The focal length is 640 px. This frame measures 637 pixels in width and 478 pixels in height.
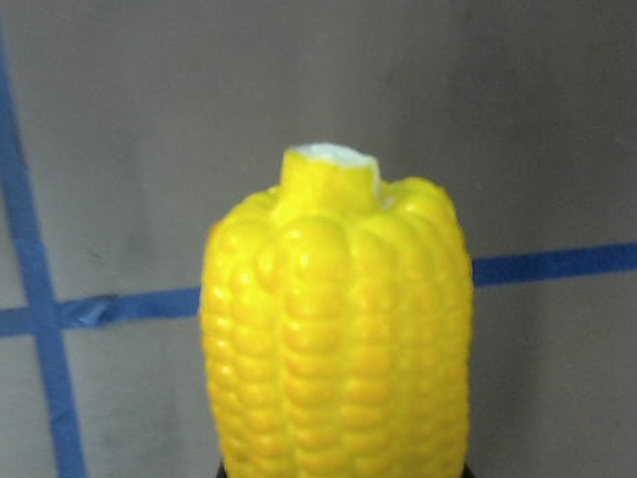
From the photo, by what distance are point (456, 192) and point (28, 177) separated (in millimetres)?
141

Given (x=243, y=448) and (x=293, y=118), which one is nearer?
(x=243, y=448)

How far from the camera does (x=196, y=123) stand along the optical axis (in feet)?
0.666

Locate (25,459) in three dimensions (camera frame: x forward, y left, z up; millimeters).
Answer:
(222, 105, -79)

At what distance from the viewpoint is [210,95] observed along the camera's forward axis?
201 mm

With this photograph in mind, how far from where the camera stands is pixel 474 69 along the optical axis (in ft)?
0.677

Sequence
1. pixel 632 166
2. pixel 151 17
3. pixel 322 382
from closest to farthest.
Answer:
1. pixel 322 382
2. pixel 151 17
3. pixel 632 166

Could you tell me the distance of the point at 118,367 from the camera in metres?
0.217

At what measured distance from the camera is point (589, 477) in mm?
240

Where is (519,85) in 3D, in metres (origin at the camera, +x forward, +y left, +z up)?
(0.209, -0.065, 0.050)

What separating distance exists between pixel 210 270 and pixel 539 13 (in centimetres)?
15.5

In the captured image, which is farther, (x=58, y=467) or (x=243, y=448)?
(x=58, y=467)

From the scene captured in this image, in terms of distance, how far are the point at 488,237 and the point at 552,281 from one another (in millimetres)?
28

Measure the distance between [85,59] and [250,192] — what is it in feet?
0.217

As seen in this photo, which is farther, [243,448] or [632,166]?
[632,166]

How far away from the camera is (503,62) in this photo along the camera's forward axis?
0.207 meters

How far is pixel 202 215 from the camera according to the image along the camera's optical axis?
0.209 m

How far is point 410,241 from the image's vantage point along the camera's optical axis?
9.5 centimetres

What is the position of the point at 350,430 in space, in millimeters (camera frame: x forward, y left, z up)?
(96, -5, -29)

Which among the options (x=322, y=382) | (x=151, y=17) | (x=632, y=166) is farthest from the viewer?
(x=632, y=166)

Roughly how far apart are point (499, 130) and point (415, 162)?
1.14 inches

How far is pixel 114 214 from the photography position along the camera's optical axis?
0.678ft

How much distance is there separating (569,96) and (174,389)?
16.5cm
